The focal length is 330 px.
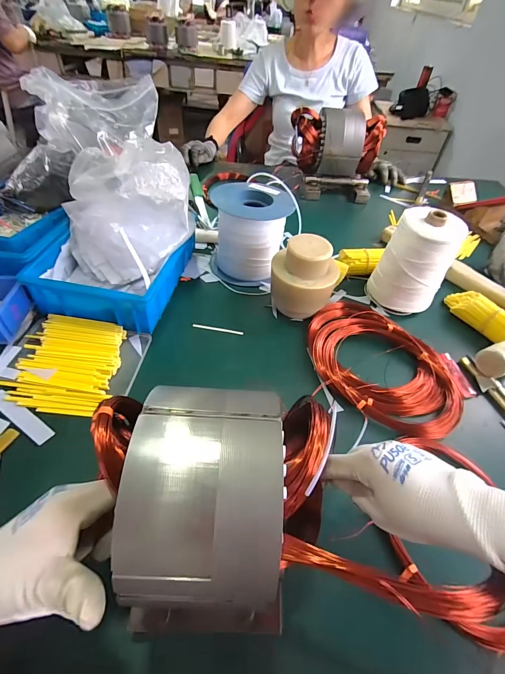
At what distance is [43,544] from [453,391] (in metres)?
0.512

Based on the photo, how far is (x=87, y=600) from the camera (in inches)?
7.20

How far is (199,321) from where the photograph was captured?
0.569 m

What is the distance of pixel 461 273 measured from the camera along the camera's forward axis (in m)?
0.680

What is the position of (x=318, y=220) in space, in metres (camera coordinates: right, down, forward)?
(0.171, -0.304, 0.855)

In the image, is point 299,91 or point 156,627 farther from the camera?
point 299,91

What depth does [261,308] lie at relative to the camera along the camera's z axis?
0.598m

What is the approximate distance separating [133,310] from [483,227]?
3.035 ft

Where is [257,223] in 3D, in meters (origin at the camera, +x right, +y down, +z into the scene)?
(0.009, -0.209, 0.604)

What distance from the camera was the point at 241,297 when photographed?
615 millimetres

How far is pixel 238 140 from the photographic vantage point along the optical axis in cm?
141.9

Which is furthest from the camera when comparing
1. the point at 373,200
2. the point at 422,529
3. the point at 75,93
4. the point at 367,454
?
the point at 373,200

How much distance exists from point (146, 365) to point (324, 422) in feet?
1.039

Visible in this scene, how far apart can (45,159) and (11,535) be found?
0.606m

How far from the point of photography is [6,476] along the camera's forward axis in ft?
1.231

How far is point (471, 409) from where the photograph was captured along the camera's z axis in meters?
0.494

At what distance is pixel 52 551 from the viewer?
0.216 m

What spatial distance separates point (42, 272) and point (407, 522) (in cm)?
56.7

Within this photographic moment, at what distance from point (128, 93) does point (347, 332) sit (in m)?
0.597

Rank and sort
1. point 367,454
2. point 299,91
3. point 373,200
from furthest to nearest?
1. point 299,91
2. point 373,200
3. point 367,454

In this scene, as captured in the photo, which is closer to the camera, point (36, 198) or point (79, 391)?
point (79, 391)

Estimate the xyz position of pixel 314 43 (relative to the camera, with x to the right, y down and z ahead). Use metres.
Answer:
(0.202, -0.955, 1.067)
